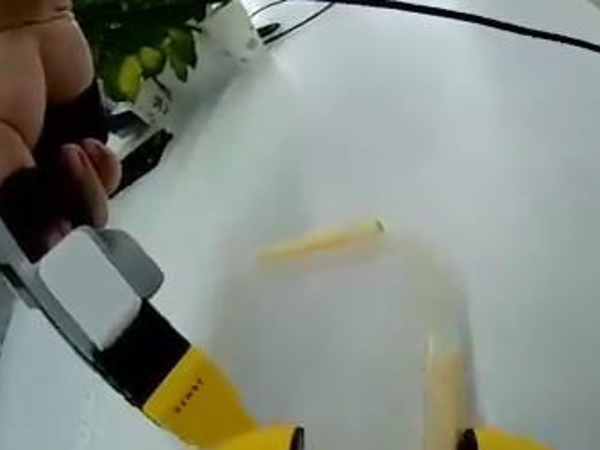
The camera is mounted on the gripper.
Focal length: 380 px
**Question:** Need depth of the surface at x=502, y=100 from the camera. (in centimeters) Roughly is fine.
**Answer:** Depth: 25 cm.

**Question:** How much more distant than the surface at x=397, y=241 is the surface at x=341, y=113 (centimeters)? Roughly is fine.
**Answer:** Around 12 cm, I think.

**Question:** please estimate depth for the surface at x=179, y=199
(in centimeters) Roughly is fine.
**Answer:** Maybe 43 cm.

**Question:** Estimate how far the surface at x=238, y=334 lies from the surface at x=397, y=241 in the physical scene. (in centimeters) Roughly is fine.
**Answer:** ~13 cm

